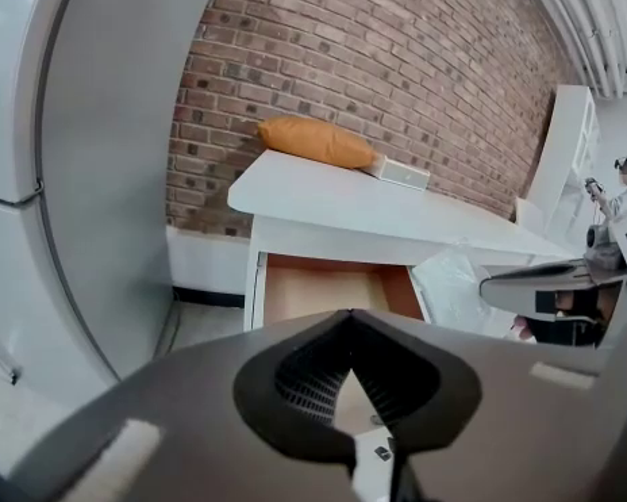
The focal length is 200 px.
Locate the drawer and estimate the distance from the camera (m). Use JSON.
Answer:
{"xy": [323, 287], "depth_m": 0.441}

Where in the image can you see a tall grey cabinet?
(85, 141)

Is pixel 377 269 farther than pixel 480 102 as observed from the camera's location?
No

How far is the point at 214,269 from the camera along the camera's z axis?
879 millimetres

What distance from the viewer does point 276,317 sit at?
1.245 feet

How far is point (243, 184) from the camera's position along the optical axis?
22.1 centimetres

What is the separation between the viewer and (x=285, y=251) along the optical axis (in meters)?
0.29

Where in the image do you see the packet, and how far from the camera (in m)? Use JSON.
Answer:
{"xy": [465, 284], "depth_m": 0.164}

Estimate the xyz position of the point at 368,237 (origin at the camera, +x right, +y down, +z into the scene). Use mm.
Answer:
(78, -18, 286)

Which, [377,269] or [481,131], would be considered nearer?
[377,269]

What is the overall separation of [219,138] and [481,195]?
4.779ft

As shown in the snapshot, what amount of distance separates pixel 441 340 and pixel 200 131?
83.1cm

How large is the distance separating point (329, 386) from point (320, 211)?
16.0cm

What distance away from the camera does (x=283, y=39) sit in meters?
0.48

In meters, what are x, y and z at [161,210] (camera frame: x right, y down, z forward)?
(-0.545, -0.121, 0.659)

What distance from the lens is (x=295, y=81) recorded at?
1.858 feet

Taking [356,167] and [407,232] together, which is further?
[356,167]

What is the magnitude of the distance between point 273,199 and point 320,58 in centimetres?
69.2

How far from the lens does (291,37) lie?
1.556 feet

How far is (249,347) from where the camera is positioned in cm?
8.0
